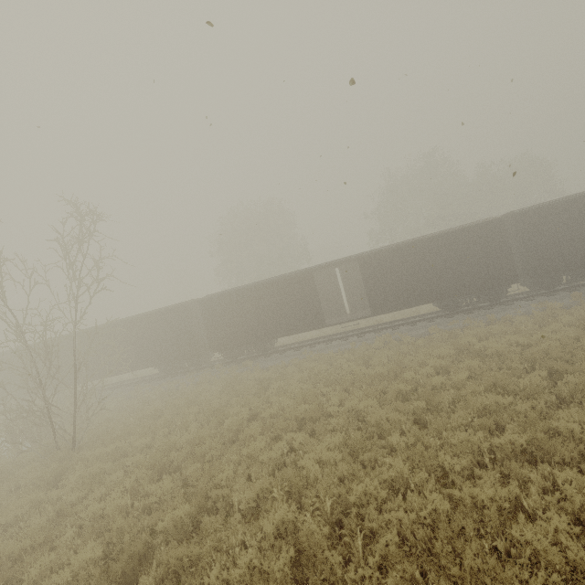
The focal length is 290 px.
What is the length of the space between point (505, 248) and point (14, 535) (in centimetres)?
2189

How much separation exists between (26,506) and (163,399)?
8779 mm

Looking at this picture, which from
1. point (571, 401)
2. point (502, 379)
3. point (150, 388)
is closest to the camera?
point (571, 401)

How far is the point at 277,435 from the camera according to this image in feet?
30.1

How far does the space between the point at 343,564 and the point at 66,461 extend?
460 inches

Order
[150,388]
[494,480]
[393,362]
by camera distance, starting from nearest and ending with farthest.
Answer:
[494,480] → [393,362] → [150,388]

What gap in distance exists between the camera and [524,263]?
16500mm

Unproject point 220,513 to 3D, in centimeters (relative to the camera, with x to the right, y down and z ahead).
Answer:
(-152, 467, 619)

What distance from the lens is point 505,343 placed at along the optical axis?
1113 centimetres

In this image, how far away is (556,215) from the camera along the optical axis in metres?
15.3

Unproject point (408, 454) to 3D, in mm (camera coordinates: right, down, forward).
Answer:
(2339, 3283, 5918)

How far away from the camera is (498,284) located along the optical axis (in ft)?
52.3

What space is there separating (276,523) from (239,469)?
2630 mm

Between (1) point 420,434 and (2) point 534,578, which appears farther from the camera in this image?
(1) point 420,434

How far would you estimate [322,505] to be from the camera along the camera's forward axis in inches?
208

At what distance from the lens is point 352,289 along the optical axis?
20.8 m

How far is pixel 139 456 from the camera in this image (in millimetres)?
9414

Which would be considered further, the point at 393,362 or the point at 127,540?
the point at 393,362

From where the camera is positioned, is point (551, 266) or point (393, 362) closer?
point (393, 362)
